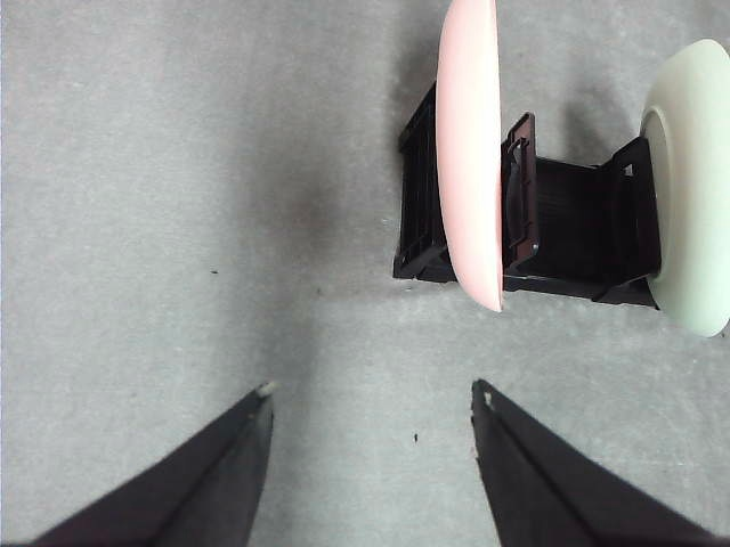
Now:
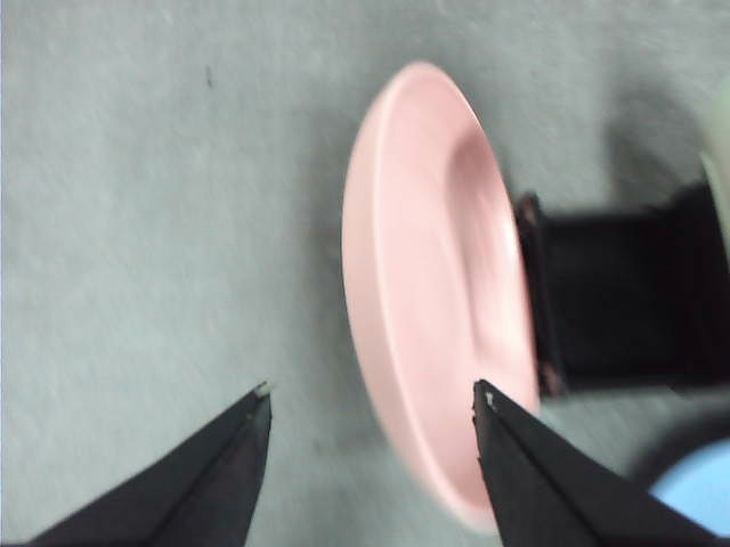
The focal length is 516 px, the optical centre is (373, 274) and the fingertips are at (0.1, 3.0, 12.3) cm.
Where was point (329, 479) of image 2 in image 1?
[323, 319]
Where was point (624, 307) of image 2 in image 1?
[567, 232]
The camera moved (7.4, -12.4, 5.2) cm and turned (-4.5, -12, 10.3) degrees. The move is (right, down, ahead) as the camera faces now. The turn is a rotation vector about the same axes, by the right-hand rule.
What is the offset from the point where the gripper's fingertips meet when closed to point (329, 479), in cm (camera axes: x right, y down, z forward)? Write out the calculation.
In image 1: (323, 319)
Lens distortion: small
Without the rotation = (323, 319) rotated by (4.5, 12, -10.3) degrees = (436, 277)
Shift in y = 277 - 479 = -202 px
Pixels from centre = 277 - 274 = 3 px
Depth = (focal length * move down - pixels from centre * move ahead) / shift = (516 * (-12.4) - 3 * 5.2) / (-202) = (-6398.4 - 15.6) / (-202) = -6414 / (-202) = 31.8 cm
Right of the camera = (x - centre x) * depth / focal length = (329 - 373) * 31.8 / 516 = -2.7 cm
Down from the camera = (y - centre y) * depth / focal length = (479 - 274) * 31.8 / 516 = 12.6 cm
Offset = (right, down, depth) - fingertips = (-2.7, 12.6, 31.8) - (0.1, 3.0, 12.3) = (-2.8, 9.6, 19.5) cm
Would the fingertips close on that exact spot? no
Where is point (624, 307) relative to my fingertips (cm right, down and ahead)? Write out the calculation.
In image 1: (567, 232)
Lens distortion: small
Without the rotation = (567, 232) rotated by (4.5, 12, -10.3) degrees = (690, 135)
Shift in y = 135 - 307 = -172 px
Pixels from centre = 135 - 274 = -139 px
Depth = (focal length * move down - pixels from centre * move ahead) / shift = (516 * (-12.4) - (-139) * 5.2) / (-172) = (-6398.4 - (-722.8)) / (-172) = -5675.6 / (-172) = 33.0 cm
Right of the camera: about 15.9 cm
Down from the camera: about 2.1 cm
Offset = (right, down, depth) - fingertips = (15.9, 2.1, 33.0) - (0.1, 3.0, 12.3) = (15.8, -0.9, 20.7) cm
Would the fingertips close on that exact spot? no
